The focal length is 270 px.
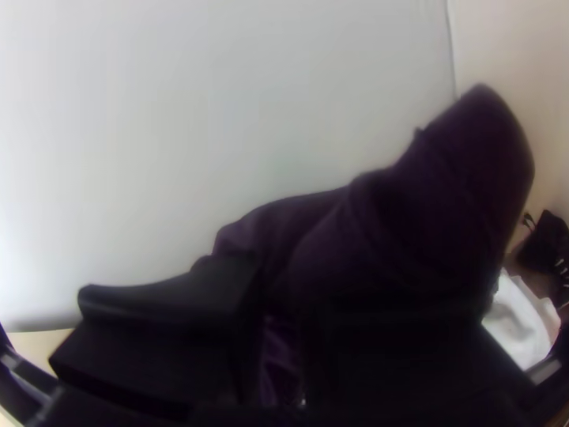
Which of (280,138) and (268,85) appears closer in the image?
(268,85)

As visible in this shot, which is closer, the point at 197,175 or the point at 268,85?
the point at 268,85

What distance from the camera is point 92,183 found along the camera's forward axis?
370mm

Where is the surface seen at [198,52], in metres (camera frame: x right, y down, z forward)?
(-0.120, -0.218, 0.312)

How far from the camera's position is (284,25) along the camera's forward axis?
318 mm

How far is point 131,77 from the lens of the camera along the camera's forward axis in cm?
30.4

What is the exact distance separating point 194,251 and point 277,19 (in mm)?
421

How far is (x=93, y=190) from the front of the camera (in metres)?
0.376

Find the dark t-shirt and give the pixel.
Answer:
(426,214)

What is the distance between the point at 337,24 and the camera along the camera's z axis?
1.090ft

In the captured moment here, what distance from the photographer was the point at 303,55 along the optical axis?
0.350 m

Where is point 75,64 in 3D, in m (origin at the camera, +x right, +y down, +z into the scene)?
(-0.311, -0.206, 0.263)

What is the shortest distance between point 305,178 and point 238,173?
11.6cm

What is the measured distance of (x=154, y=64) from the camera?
0.304 m

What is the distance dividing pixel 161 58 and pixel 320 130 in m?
0.271

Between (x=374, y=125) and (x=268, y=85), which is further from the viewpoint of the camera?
(x=374, y=125)

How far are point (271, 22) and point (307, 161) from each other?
9.14 inches

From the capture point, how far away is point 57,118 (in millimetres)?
295
